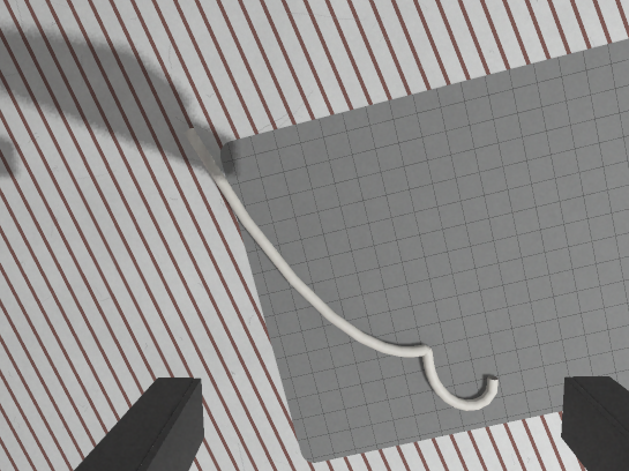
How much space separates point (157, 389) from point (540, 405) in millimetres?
259

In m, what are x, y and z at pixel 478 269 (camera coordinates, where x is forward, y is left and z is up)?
(0.286, -0.095, -0.020)

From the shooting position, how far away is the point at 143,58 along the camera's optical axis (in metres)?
0.279

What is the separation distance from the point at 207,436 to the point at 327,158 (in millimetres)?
186

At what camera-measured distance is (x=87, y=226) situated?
0.971 ft

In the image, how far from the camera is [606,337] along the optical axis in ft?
0.946

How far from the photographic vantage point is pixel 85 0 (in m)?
0.276

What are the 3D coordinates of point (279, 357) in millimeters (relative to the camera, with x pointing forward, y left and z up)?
(301, 21, -73)

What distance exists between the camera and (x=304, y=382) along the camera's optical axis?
0.303 meters

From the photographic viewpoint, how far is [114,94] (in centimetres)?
28.3

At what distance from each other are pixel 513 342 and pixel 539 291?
0.034 meters

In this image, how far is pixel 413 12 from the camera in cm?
26.7

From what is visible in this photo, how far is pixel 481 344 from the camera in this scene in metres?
0.293

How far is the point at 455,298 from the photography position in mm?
290

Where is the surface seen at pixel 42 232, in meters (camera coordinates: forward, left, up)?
(0.298, 0.160, 0.002)
